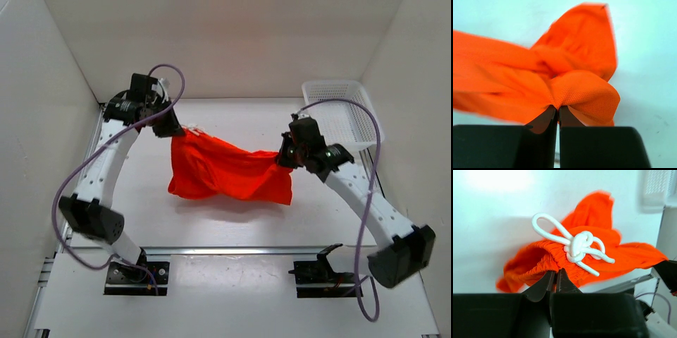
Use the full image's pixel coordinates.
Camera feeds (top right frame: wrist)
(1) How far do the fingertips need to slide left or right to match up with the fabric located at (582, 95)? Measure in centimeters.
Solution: 2.3 cm right, more or less.
